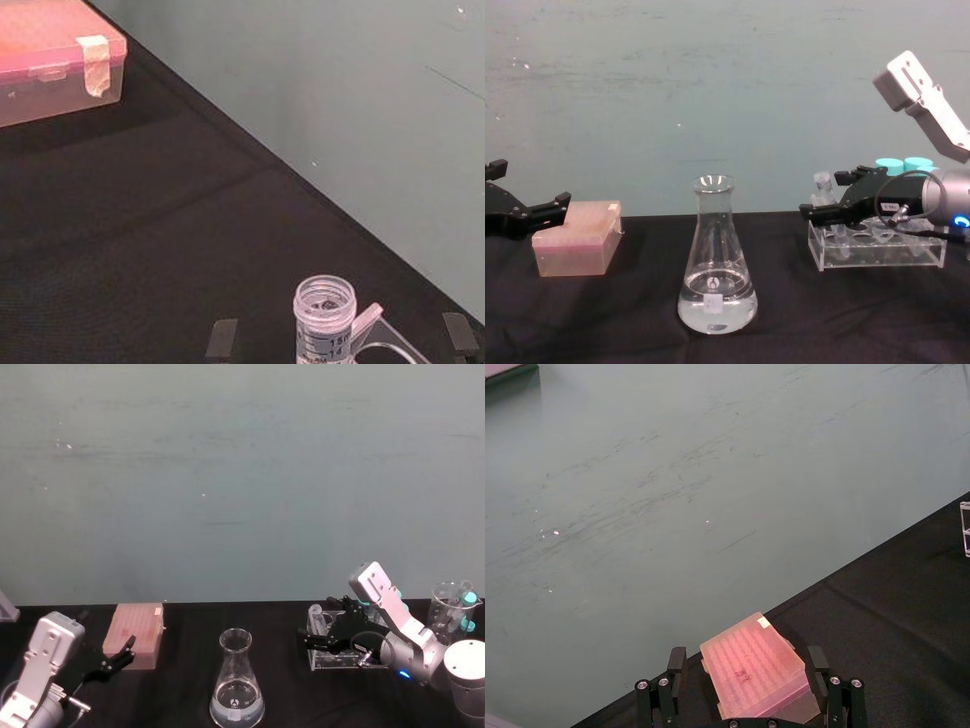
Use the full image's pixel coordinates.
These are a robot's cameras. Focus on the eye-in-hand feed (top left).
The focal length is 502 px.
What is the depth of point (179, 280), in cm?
28.0
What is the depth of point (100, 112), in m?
0.377
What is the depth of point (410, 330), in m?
0.296
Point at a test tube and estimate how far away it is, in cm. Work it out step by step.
Location: (324, 347)
Endpoints: (296, 356), (351, 356)
Size in the image = 351 - 296 = 55 px
Real size ~ 1.7 cm
Depth = focal length * real size / size in the image = 502 * 1.7 / 55 = 15.5 cm
